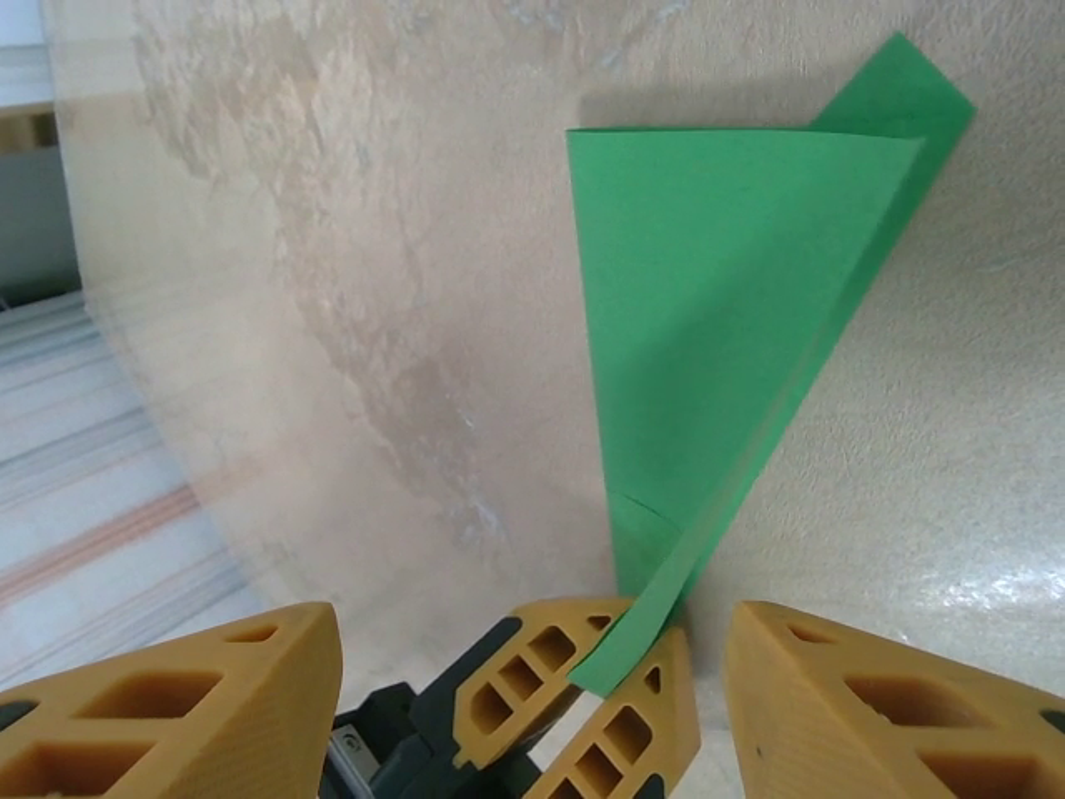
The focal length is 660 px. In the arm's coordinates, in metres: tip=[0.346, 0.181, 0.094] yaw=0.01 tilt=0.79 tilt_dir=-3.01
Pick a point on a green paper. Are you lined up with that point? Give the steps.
Green paper: pixel (734, 245)
Where the gripper would land if lowered vertically: (801, 412)
Offset right in the picture ≈ -0.021 m
Offset up in the picture ≈ 0.032 m
Picture right, in the arm's axes = (cos(yaw), sin(yaw)) = (cos(0.01), sin(0.01)) = (1.000, 0.010)
Picture up, in the arm's axes = (-sin(yaw), cos(yaw)) = (-0.010, 1.000)
Move = offset right × picture right + offset up × picture up = -0.021 × (1.000, 0.010) + 0.032 × (-0.010, 1.000) = (-0.021, 0.032) m
Target = tip + move = (0.346, 0.181) + (-0.021, 0.032) = (0.325, 0.213) m
Distance to move = √((-0.021)² + 0.032²) = 0.038 m
Lined up (within 0.02 m)? 0.038 ≥ 0.02, so no
